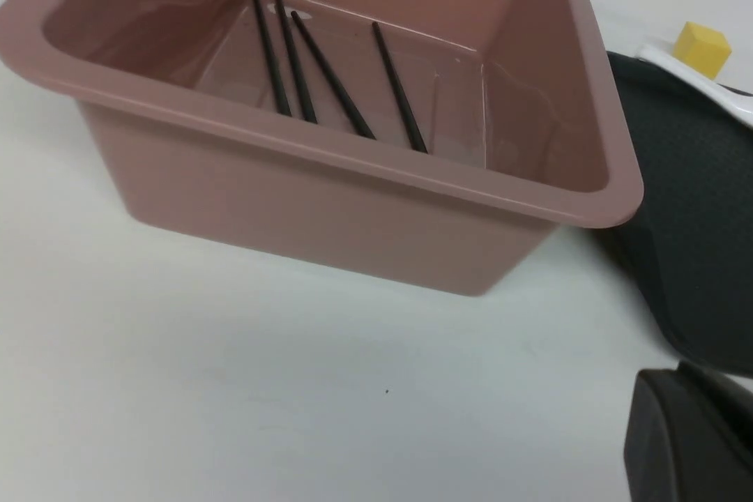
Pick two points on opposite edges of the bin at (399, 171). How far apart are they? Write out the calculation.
True size: about 20.5 cm
Opposite edges: (97, 147), (632, 147)
Size in pixels = 632 - 97 = 535 px
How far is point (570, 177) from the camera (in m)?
0.28
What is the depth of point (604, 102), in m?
0.28
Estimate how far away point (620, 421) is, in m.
0.28
